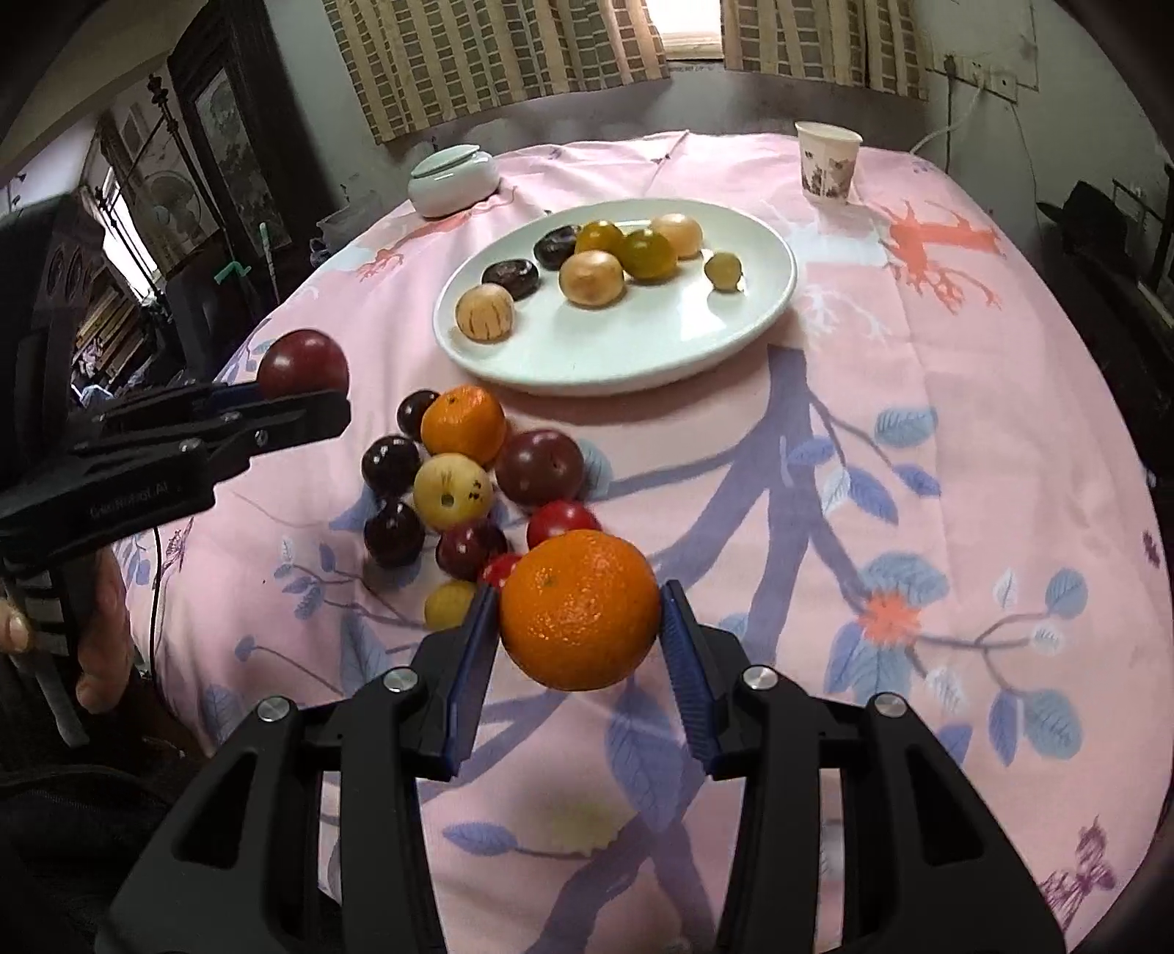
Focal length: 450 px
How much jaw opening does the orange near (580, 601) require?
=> 0.040 m
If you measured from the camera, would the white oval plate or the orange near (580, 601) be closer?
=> the orange
